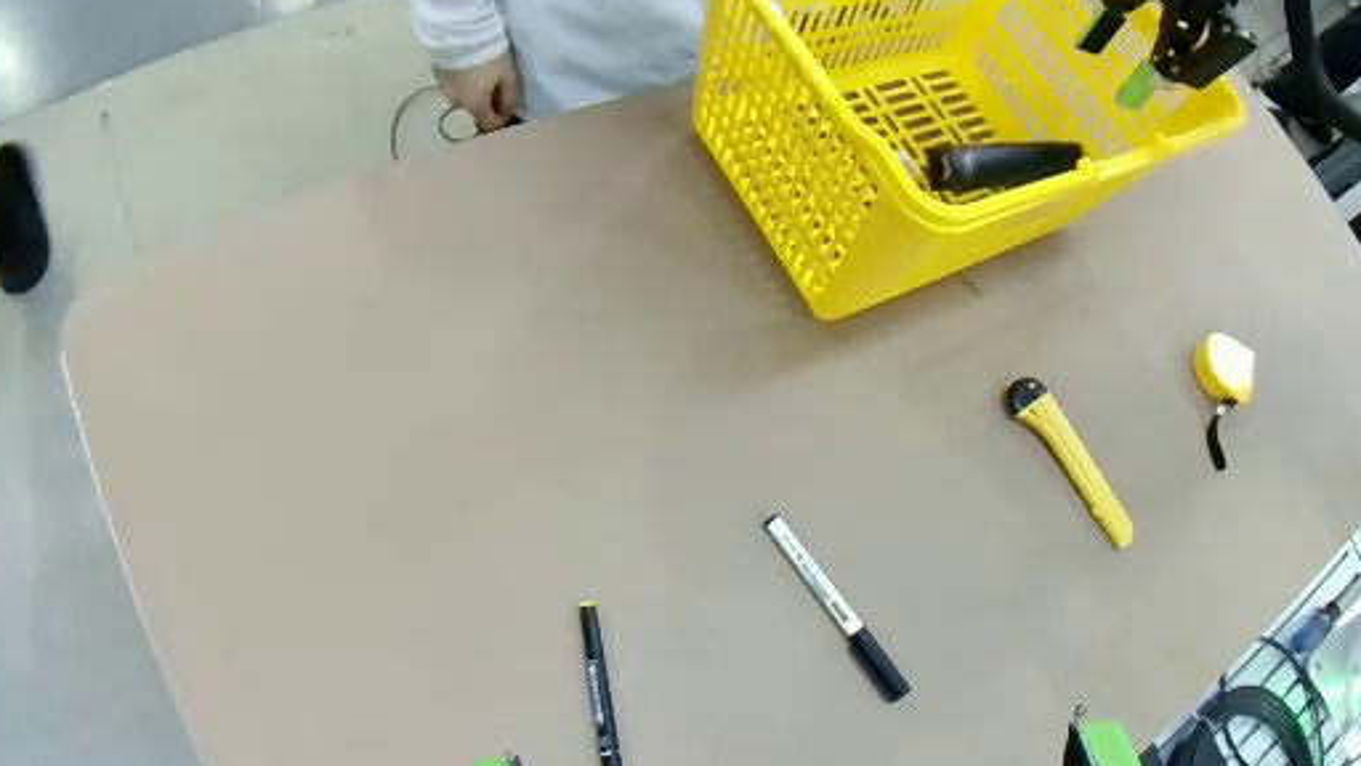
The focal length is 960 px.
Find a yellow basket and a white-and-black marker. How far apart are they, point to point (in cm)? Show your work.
Yellow basket: at (891, 25), depth ~ 70.2 cm
White-and-black marker: at (862, 642), depth ~ 57.6 cm
Difference across the image ~ 45.9 cm
Depth difference = 70.2 - 57.6 = 12.6 cm
Straight-line distance = sqrt(difference across the image**2 + depth difference**2) = sqrt(45.9**2 + 12.6**2) = 47.6 cm
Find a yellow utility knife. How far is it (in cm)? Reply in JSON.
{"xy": [1032, 405], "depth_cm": 66.8}
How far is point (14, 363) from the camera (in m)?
1.267
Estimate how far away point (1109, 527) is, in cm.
66.2
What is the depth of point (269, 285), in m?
0.551
